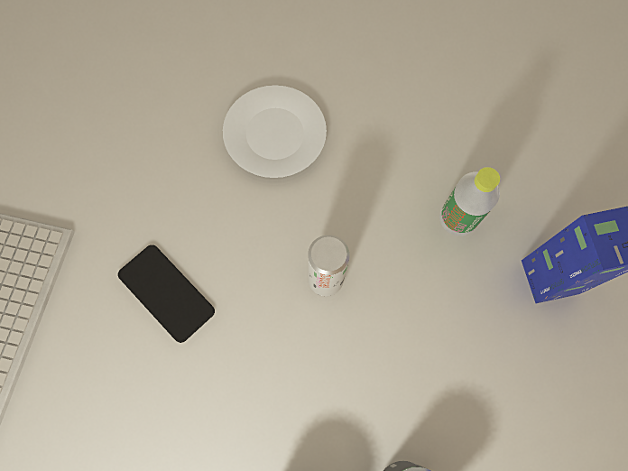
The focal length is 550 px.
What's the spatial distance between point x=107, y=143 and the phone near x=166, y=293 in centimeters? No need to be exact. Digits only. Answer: 27
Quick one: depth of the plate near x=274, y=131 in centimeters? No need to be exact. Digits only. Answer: 89
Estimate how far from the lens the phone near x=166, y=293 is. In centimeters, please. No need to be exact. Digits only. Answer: 80
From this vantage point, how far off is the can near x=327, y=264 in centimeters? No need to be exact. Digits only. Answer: 69
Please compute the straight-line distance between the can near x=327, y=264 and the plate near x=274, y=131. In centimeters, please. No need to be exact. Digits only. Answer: 30
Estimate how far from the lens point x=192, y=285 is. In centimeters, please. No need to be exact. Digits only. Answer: 81
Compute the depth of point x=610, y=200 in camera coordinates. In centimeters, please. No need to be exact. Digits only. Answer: 87
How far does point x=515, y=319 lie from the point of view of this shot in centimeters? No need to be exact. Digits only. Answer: 80
